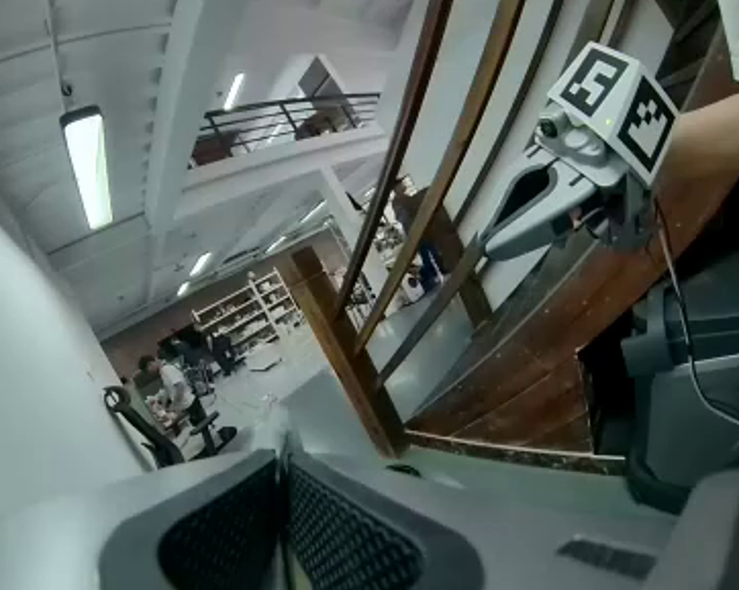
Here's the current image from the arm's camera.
Comparing how far pixel (160, 174) and pixel (82, 123) are from the camera, the nearer is pixel (82, 123).
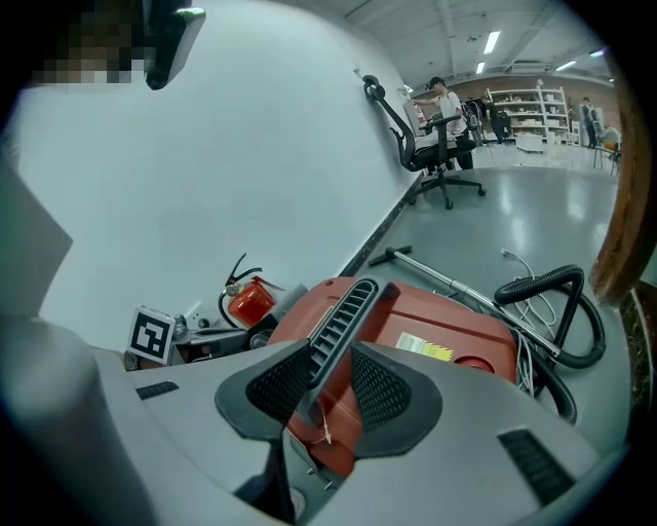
Comparing how far the red fire extinguisher at pixel (247, 301) and pixel (391, 274) are from the camera, the nearer is the red fire extinguisher at pixel (247, 301).
